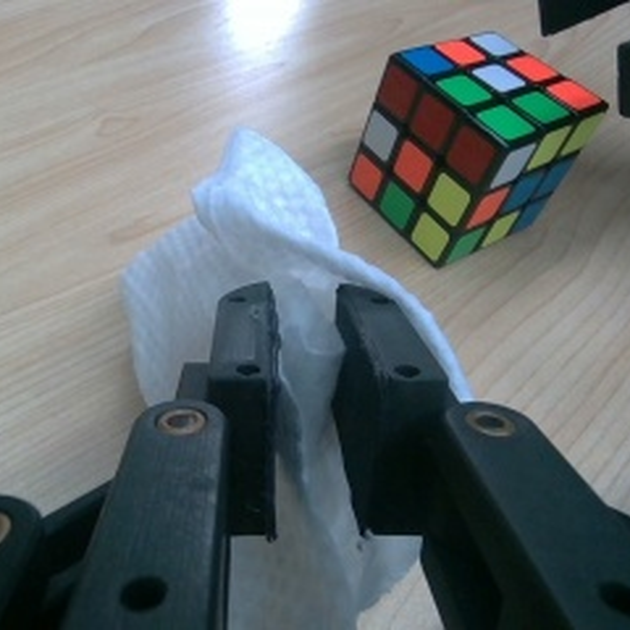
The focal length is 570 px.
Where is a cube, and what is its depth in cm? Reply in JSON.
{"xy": [484, 124], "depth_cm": 17.6}
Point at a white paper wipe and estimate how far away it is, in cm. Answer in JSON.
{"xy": [292, 570], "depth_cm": 9.6}
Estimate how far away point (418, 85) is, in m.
0.189
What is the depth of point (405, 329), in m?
0.089
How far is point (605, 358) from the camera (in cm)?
19.9
